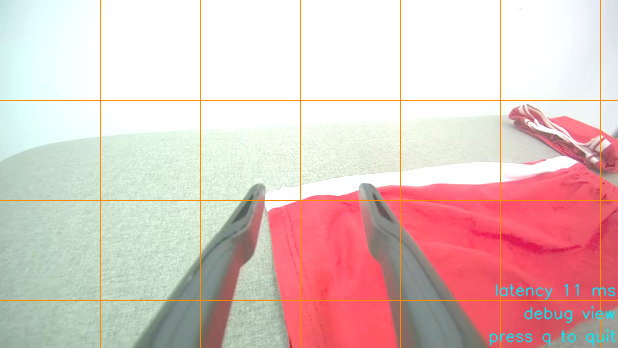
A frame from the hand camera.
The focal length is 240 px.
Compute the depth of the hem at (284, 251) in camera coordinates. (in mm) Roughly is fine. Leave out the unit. 187
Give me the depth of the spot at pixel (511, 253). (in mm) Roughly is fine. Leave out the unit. 198
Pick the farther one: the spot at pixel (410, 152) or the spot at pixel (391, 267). spot at pixel (410, 152)
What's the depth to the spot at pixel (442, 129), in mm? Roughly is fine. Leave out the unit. 414
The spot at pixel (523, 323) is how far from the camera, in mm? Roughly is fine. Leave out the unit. 157
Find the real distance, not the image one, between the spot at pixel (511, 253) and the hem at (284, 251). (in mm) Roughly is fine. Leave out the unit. 195
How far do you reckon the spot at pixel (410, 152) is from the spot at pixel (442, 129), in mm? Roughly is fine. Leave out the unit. 132
